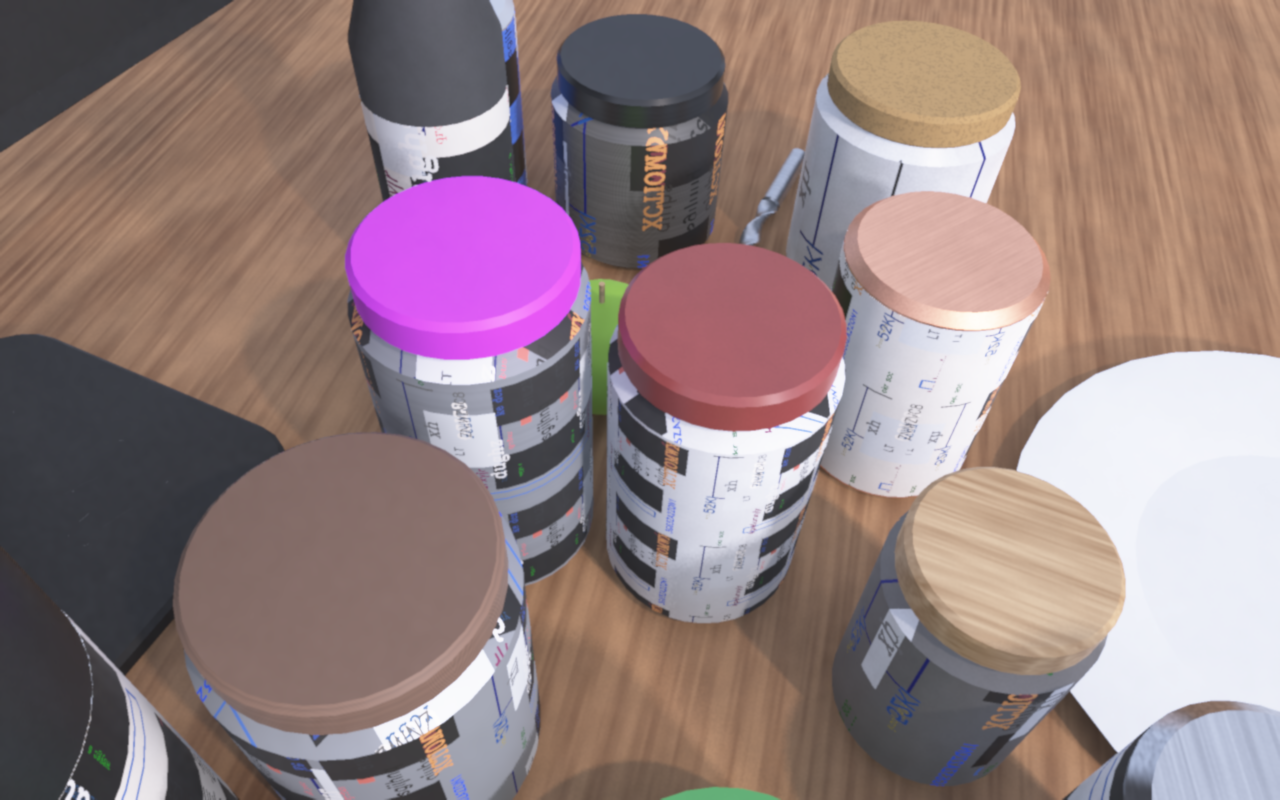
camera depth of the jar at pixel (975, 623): 9.9 in
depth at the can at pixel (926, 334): 12.7 in
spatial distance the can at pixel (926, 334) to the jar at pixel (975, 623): 4.3 in
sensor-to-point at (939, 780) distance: 12.4 in
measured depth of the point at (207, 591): 9.1 in
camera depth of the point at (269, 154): 21.3 in
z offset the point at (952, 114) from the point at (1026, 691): 4.8 in
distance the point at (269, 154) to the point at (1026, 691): 18.9 in
